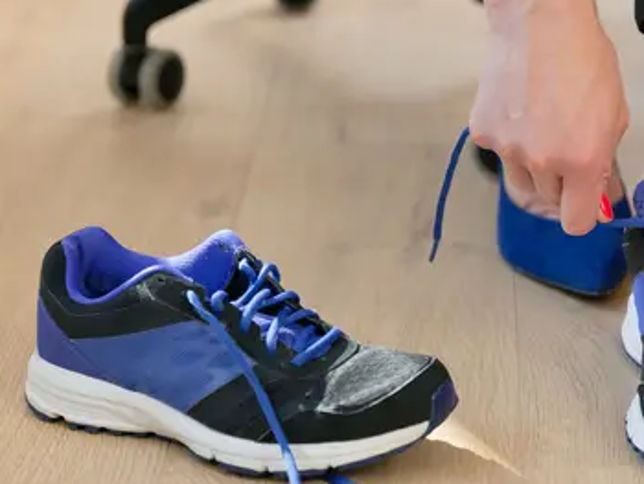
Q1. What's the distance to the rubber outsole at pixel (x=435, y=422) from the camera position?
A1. Roughly 1.58m.

